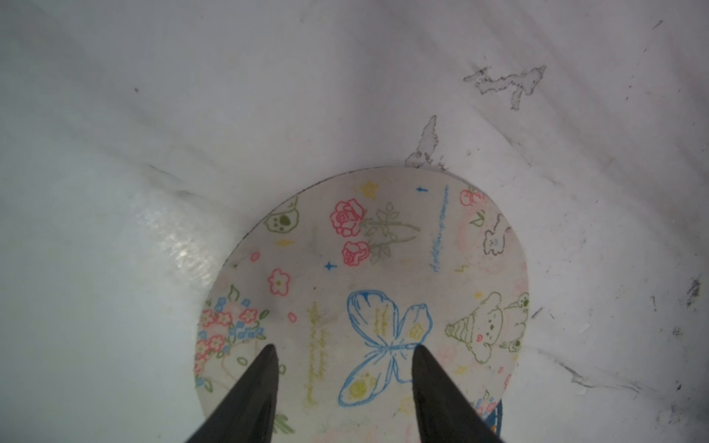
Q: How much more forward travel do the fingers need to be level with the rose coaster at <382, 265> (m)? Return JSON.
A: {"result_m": 0.036}
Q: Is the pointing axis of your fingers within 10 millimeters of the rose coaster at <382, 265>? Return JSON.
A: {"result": false}
